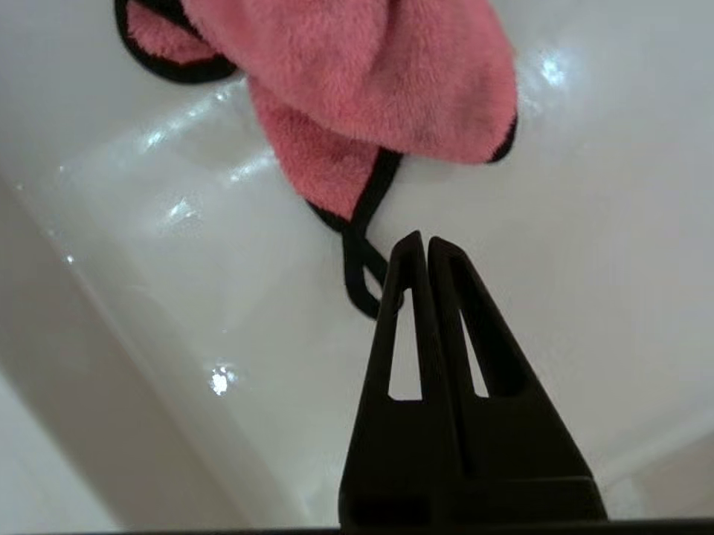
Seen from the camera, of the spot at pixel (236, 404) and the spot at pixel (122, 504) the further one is the spot at pixel (236, 404).
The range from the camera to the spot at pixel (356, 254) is 8.0 inches.
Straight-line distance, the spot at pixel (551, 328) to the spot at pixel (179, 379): 6.7 inches.
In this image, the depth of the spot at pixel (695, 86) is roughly 7.3 inches.
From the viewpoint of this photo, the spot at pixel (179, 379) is 8.9 inches away.
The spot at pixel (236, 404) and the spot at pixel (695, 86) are 9.6 inches apart.
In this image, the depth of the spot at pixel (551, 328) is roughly 8.3 inches.
